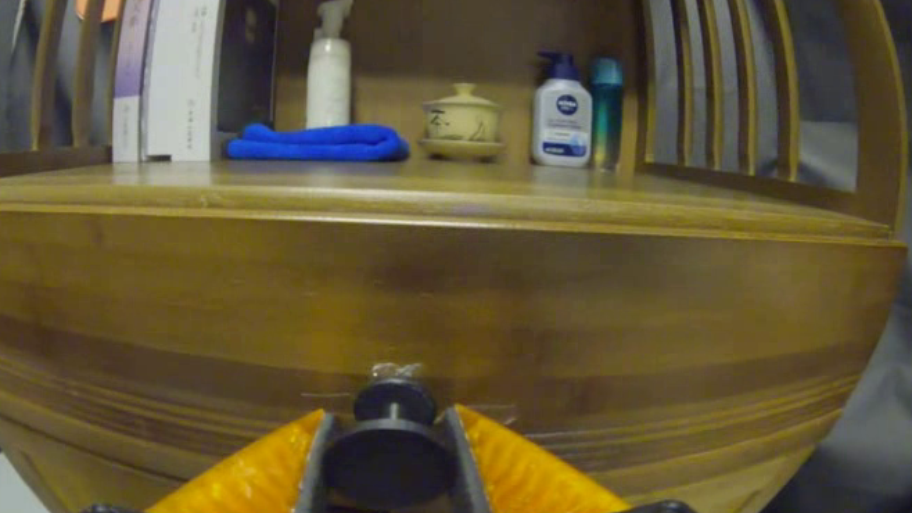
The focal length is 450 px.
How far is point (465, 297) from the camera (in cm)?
13.2
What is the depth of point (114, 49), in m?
0.302
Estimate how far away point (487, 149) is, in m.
0.401
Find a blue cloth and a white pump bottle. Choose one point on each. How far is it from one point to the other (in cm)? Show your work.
Blue cloth: pixel (356, 143), depth ≈ 34.0 cm
White pump bottle: pixel (331, 56), depth ≈ 41.0 cm
Difference in the image plane ≈ 12.9 cm
Depth difference = 41.0 − 34.0 = 7.0 cm
Distance = √(difference in the image plane² + depth difference²) = √(12.9² + 7.0²) = 14.7 cm
